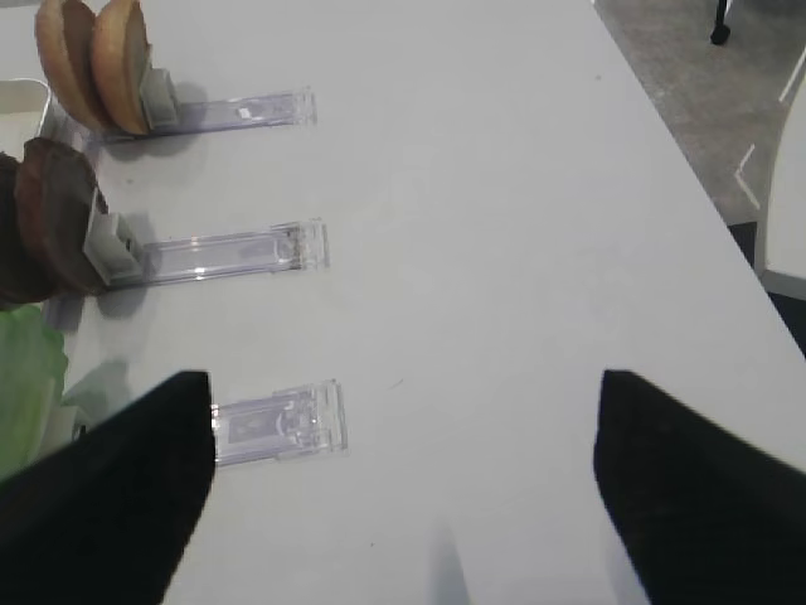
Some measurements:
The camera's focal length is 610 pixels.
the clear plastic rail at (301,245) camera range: 16 inches
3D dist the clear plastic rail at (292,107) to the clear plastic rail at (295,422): 11 inches
